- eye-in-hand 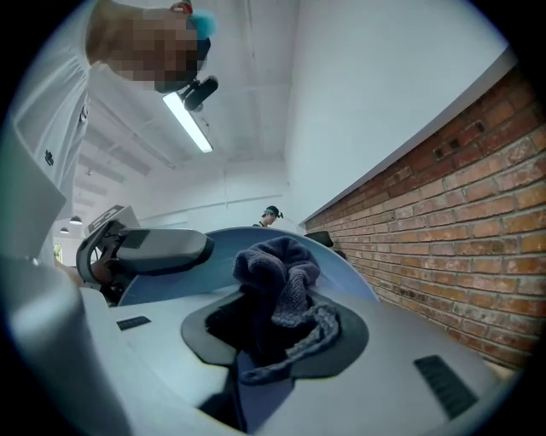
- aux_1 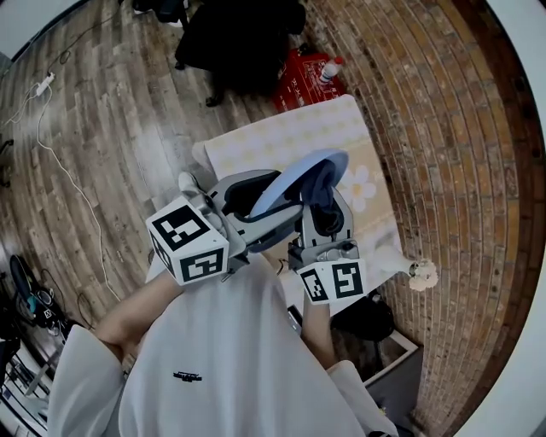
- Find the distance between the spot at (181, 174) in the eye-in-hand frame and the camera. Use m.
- 3.13 metres
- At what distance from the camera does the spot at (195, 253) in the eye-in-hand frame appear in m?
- 0.08 metres
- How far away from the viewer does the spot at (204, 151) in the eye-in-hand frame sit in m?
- 2.16 metres
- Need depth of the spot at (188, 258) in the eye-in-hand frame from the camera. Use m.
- 0.08 metres
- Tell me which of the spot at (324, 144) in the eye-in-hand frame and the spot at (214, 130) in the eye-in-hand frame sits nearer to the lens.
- the spot at (324, 144) in the eye-in-hand frame
